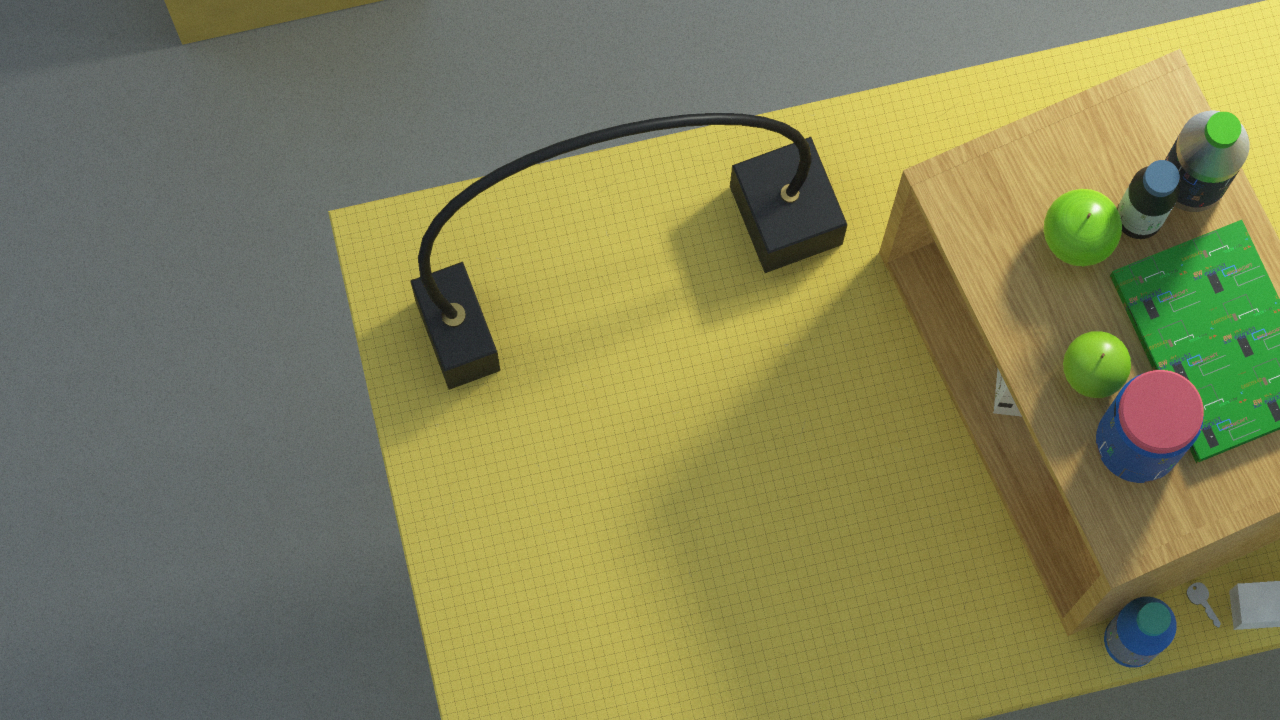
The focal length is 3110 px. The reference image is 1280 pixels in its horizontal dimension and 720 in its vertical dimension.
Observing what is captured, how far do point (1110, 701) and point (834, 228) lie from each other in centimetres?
93.4

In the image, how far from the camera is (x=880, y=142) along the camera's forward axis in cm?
314.7

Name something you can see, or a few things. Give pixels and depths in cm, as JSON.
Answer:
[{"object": "bottle", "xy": [1149, 199], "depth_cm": 274.0}]

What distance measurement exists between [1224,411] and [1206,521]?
0.10 metres

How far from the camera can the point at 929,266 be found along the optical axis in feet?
10.17

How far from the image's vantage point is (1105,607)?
114.52 inches

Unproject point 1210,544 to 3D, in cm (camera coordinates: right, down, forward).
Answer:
(51.0, 16.5, 277.7)

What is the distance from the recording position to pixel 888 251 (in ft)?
10.08

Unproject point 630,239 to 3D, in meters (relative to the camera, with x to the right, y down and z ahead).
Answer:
(-0.010, -0.121, 3.121)

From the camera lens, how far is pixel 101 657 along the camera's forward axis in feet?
12.21

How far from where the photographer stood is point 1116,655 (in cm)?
299.9

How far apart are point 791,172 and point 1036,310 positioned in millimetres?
349

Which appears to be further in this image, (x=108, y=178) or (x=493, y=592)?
(x=108, y=178)

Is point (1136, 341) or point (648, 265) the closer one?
point (1136, 341)

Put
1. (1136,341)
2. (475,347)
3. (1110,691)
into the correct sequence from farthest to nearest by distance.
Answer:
(1110,691) → (475,347) → (1136,341)

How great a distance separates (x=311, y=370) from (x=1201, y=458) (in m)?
1.38

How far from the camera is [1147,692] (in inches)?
146.38

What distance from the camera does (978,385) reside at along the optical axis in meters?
3.07
